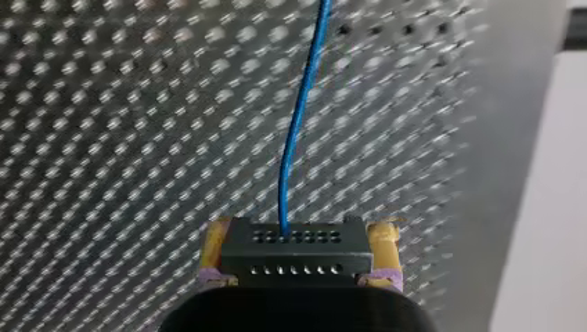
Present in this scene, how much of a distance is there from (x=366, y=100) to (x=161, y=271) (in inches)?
9.05

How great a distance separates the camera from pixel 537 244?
14.07 inches

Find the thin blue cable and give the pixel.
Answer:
[298, 116]

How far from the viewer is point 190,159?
1.011ft

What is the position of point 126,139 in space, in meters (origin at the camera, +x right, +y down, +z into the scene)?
(-0.122, -0.028, 0.303)

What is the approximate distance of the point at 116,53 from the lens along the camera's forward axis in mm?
273

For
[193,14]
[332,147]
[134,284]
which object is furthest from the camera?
[134,284]

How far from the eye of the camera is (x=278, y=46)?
265mm

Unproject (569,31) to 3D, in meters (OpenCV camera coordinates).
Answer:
(0.182, -0.097, 0.277)

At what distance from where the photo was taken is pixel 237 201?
1.064 feet

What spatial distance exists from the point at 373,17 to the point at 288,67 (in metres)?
0.060

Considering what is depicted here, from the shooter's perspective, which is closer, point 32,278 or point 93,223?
point 93,223

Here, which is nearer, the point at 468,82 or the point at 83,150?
the point at 468,82

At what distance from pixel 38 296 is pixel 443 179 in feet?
1.230

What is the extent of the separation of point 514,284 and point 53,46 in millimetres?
414

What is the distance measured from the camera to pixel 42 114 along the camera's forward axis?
29.7cm

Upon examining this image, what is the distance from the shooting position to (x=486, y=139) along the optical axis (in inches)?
11.28

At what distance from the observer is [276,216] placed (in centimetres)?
32.9
